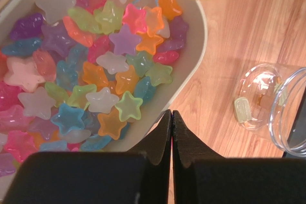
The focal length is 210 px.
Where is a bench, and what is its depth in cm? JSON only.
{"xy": [254, 25], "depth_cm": 21.7}
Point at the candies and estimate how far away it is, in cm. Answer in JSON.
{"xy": [85, 73], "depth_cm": 13.3}
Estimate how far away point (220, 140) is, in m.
0.23
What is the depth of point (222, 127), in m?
0.23
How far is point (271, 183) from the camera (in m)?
0.03
